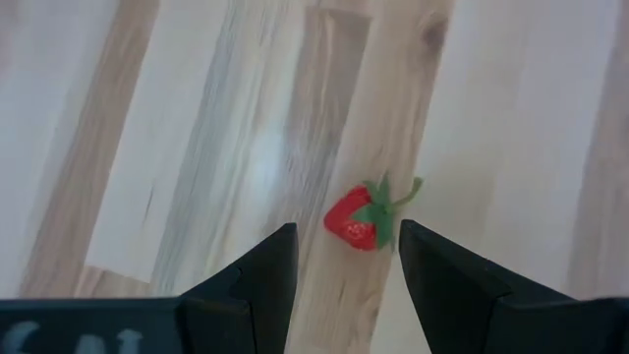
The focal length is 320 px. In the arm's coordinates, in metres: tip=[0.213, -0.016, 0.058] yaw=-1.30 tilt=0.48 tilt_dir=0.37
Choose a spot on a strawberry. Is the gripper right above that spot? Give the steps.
Strawberry: at (359, 221)
Going straight down, the gripper lands at: (343, 231)
Gap right in the image: about 0.009 m
Gap up in the image: about 0.005 m
Image right, in the arm's axes = (cos(yaw), sin(yaw)) = (cos(-1.30), sin(-1.30)) = (0.267, -0.964)
Image up, in the arm's axes = (-sin(yaw), cos(yaw)) = (0.964, 0.267)
Move = gap right * image right + gap up * image up = 0.009 * (0.267, -0.964) + 0.005 * (0.964, 0.267) = (0.007, -0.007) m
Goal = tip + move = (0.213, -0.016) + (0.007, -0.007) = (0.220, -0.023) m
Length of the move = sqrt(0.007^2 + (-0.007)^2) = 0.010 m
Lined up (within 0.02 m)? 0.010 < 0.02, so yes
